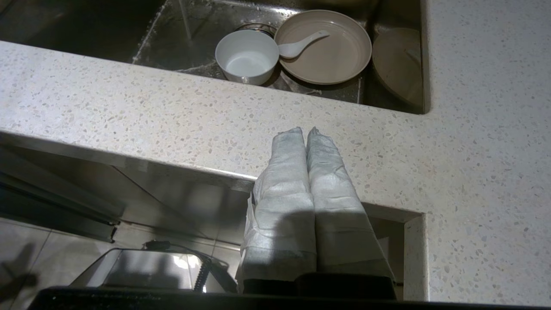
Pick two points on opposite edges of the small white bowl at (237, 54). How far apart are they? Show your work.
Physical span: about 12.4 cm
Opposite edges: (215, 51), (277, 61)
Span in pixels = sqrt((277 - 215)^2 + (61 - 51)^2) = 63 px
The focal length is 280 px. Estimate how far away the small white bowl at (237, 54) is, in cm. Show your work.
Distance = focal length * physical span / span in pixels = 280 * 12.4 / 63 = 55.1 cm
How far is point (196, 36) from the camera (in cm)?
61.6
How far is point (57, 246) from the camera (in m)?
1.06
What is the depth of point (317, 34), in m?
0.60
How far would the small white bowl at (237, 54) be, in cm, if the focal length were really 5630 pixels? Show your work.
Distance = focal length * physical span / span in pixels = 5630 * 12.4 / 63 = 1108.1 cm
